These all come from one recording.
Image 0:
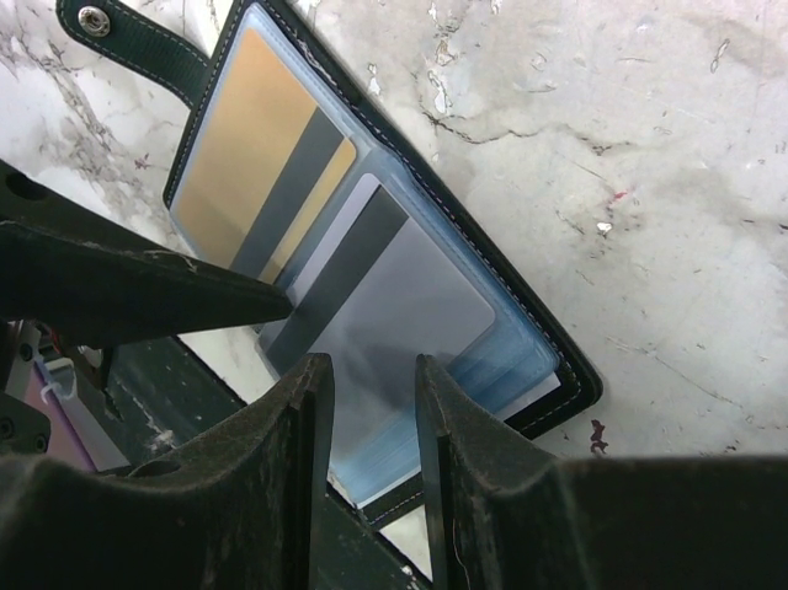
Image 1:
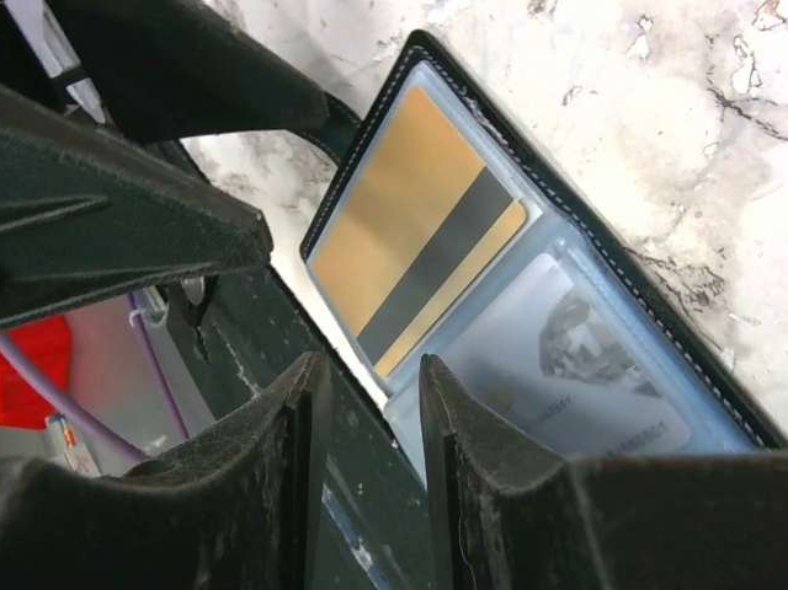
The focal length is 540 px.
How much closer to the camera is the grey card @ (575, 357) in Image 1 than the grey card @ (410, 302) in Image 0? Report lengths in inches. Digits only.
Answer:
0.8
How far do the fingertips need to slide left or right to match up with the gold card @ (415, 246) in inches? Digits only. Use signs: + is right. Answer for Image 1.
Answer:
0.5
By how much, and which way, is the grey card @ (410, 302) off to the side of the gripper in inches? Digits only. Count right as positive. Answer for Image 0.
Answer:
0.4
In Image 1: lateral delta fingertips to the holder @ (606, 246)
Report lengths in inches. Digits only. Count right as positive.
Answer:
2.2
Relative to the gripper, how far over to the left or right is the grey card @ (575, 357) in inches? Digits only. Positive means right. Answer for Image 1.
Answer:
2.0
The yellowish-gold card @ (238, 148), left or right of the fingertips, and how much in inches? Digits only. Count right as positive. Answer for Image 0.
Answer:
-1.9
